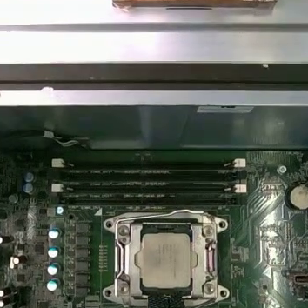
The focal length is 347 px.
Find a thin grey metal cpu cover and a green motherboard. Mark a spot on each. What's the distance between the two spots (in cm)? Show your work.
Thin grey metal cpu cover: pixel (120, 263), depth ≈ 28.0 cm
Green motherboard: pixel (278, 250), depth ≈ 28.6 cm
Gap in the image plane ≈ 13.1 cm
Depth gap = 28.6 − 28.0 = 0.6 cm
Total distance = √(gap in the image plane² + depth gap²) = √(13.1² + 0.6²) = 13.1 cm
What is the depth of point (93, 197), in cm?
28.8
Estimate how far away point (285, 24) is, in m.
0.329
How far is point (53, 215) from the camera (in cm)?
28.6
